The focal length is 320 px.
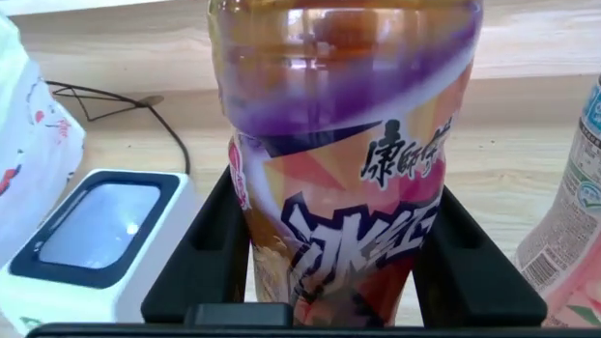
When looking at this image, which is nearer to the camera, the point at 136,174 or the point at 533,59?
the point at 136,174

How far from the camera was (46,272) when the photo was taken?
0.658 feet

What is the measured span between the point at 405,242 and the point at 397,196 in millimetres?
16

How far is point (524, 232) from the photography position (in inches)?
10.26

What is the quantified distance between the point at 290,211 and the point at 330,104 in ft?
0.091

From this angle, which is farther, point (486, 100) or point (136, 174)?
point (486, 100)

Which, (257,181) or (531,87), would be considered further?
(531,87)

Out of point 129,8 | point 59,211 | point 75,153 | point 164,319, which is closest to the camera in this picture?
point 164,319

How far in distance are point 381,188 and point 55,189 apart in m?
0.346

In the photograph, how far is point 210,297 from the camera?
2.69 inches

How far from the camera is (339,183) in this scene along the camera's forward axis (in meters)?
0.068

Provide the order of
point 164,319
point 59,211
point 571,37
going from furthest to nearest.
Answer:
1. point 571,37
2. point 59,211
3. point 164,319

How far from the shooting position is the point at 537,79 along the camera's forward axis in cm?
44.3

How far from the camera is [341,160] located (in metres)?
0.066

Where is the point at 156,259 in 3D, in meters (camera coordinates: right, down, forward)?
(-0.095, 0.060, 0.210)

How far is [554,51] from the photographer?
1.406 ft

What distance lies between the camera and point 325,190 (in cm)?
7.0

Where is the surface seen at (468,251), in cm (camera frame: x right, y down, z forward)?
(4.1, 2.0, 7.8)

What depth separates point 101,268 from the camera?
7.70 inches

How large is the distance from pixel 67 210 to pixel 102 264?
0.070 m

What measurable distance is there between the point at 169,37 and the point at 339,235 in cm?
54.9

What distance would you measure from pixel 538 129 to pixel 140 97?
0.602 m

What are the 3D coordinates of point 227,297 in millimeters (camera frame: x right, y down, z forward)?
(-17, 29, 72)
